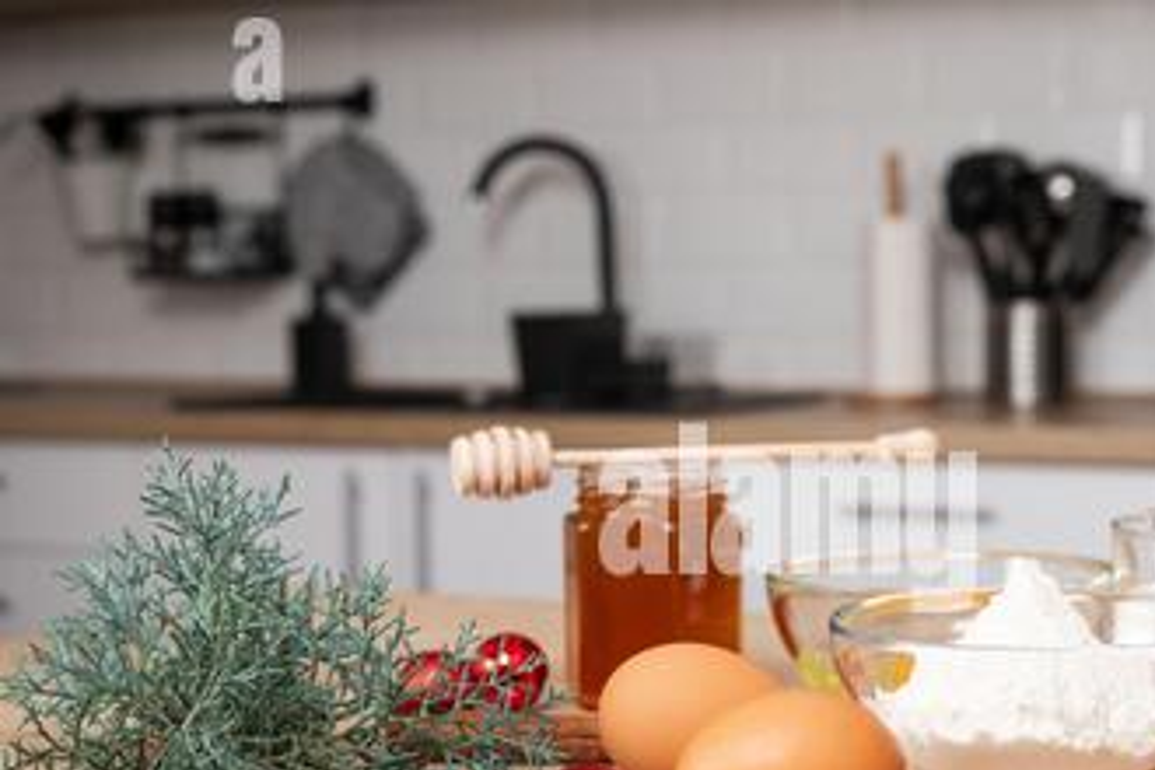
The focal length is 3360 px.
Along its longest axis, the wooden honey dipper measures 6.1 in.
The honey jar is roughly 2.6 in across.
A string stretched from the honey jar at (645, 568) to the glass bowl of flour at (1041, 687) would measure 7.4 in.
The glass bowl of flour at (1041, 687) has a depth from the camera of 38.6 in.
